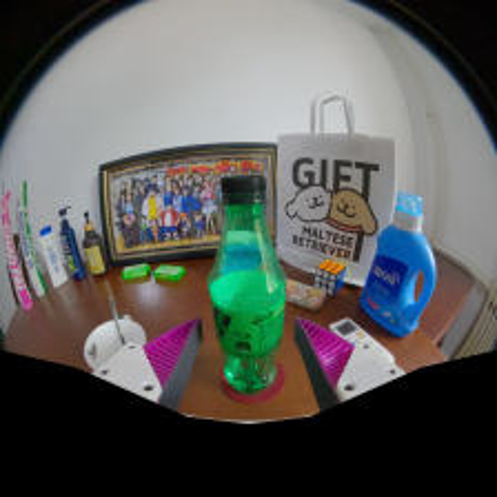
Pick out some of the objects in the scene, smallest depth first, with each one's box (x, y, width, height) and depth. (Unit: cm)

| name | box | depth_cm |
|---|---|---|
| green plastic bottle | [209, 175, 77, 220] | 13.7 |
| white mug | [84, 315, 62, 56] | 18.1 |
| red round coaster | [220, 362, 66, 42] | 20.6 |
| blue detergent bottle | [359, 193, 78, 144] | 23.0 |
| white remote control | [328, 317, 67, 47] | 27.7 |
| rubik's cube | [313, 260, 33, 35] | 38.8 |
| white gift bag | [277, 93, 118, 193] | 39.2 |
| brown pump bottle | [82, 213, 27, 62] | 44.9 |
| green small packet | [153, 264, 31, 18] | 48.1 |
| green small packet | [122, 264, 29, 16] | 49.7 |
| framed picture | [100, 142, 177, 124] | 55.1 |

